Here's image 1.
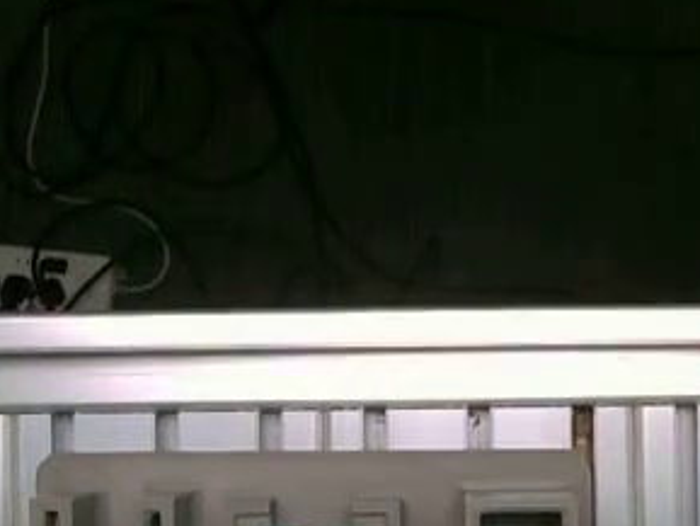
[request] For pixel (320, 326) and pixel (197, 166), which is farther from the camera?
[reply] Pixel (197, 166).
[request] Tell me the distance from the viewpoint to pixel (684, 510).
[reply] 0.35 m.
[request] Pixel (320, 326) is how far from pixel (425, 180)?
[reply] 0.87 m.
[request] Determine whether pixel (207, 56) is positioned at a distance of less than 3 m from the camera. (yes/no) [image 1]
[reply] Yes.
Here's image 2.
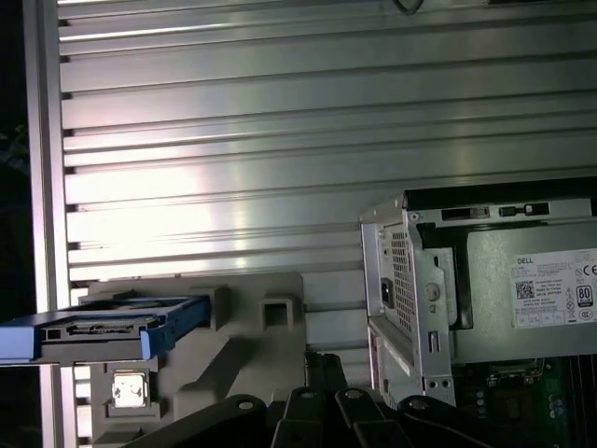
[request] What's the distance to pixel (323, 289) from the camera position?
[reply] 0.37 m.
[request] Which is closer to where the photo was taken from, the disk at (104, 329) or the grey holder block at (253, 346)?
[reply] The disk.
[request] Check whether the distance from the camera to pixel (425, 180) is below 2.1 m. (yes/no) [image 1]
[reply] Yes.
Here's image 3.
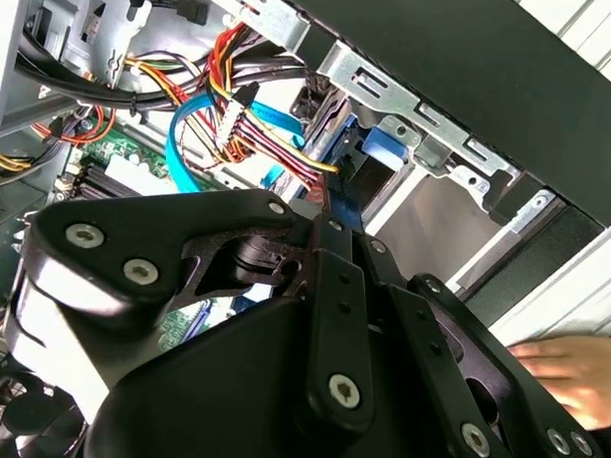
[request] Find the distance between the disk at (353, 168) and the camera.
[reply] 0.16 m.
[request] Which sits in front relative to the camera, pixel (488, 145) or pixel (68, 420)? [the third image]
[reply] Pixel (488, 145).
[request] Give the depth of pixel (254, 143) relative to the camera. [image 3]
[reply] 0.16 m.
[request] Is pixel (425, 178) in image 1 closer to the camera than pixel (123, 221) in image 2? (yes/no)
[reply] No.
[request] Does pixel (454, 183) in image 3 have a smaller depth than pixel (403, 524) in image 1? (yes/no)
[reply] Yes.
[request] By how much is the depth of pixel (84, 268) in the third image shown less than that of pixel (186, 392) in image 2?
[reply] 0.16 m.
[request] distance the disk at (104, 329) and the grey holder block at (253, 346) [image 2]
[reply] 0.17 m.
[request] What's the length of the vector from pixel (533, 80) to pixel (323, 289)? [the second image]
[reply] 0.31 m.
